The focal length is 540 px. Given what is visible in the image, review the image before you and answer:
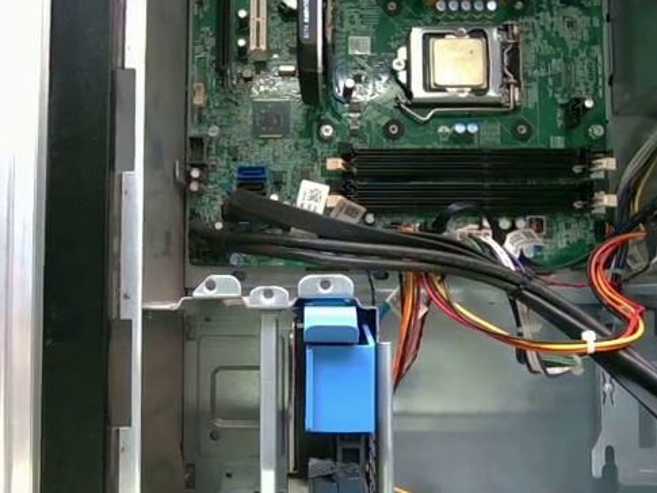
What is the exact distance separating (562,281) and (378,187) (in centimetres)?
11.8

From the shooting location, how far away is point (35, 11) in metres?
0.338

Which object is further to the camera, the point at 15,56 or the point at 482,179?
the point at 15,56

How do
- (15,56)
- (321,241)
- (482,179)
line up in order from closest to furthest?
(321,241) < (482,179) < (15,56)

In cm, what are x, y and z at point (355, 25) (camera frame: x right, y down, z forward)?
(1.6, -13.1, 32.3)

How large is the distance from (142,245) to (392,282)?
140 millimetres

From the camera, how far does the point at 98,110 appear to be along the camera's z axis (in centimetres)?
15.4

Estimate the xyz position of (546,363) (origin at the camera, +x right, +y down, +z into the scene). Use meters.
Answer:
(0.113, 0.061, 0.280)

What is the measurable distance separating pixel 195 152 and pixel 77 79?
0.154m

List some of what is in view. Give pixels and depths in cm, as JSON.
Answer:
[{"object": "blue drive caddy", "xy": [340, 374], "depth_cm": 16.4}, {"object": "open black computer case", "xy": [88, 281], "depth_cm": 14.9}]

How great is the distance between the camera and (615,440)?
26.1 cm

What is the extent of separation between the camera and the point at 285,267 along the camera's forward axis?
1.018ft

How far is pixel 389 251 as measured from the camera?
0.240m

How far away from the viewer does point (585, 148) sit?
0.998 ft

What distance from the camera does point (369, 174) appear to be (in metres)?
0.306

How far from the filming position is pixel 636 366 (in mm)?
222

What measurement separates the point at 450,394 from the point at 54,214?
0.808ft

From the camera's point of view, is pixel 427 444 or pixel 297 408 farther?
pixel 427 444
